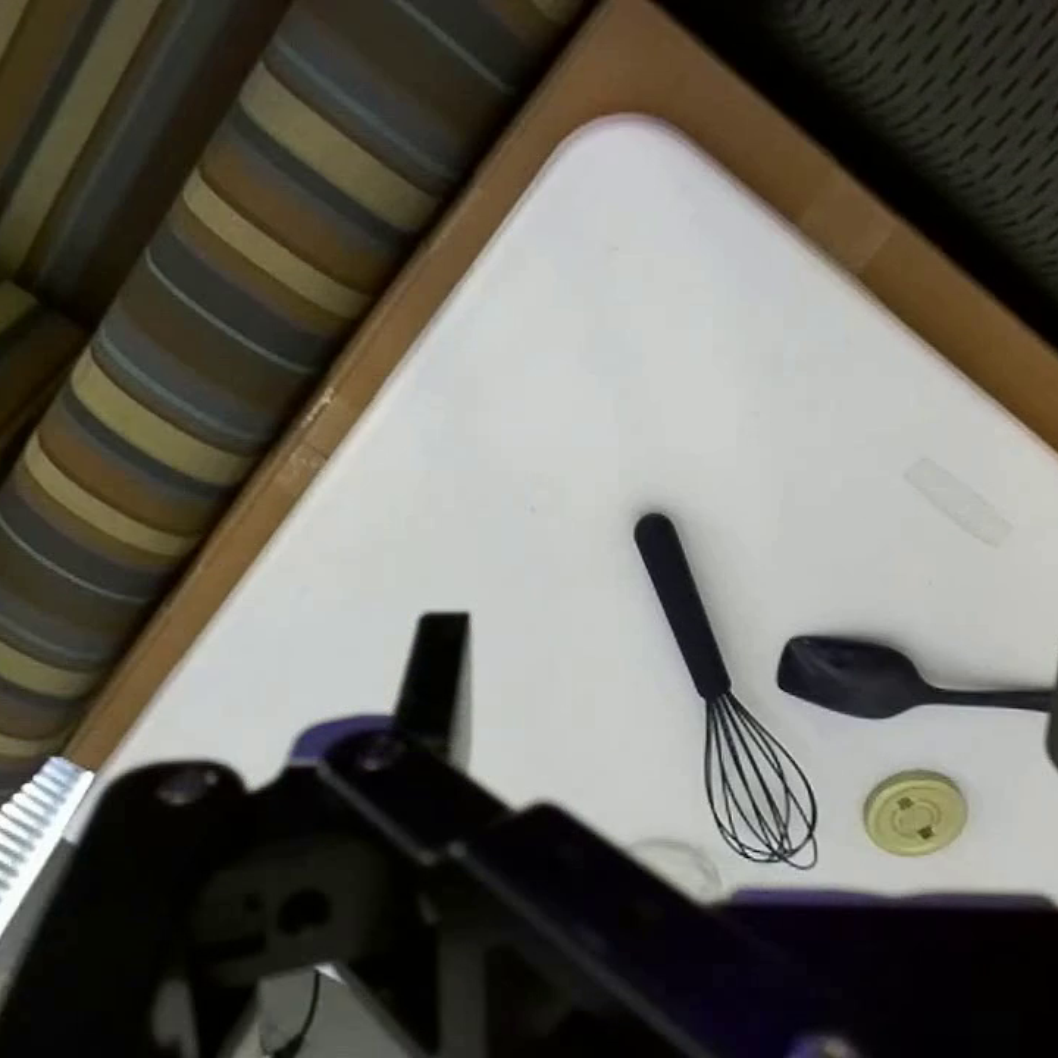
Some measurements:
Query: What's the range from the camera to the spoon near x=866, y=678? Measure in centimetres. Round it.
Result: 66 cm.
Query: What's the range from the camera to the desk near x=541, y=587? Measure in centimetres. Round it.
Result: 66 cm.
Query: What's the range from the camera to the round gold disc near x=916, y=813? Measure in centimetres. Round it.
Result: 72 cm.
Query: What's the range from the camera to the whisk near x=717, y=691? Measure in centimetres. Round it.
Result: 66 cm.
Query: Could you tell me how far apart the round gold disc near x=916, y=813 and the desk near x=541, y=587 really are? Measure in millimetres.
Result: 297 mm.
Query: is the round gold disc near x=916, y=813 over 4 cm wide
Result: Yes.
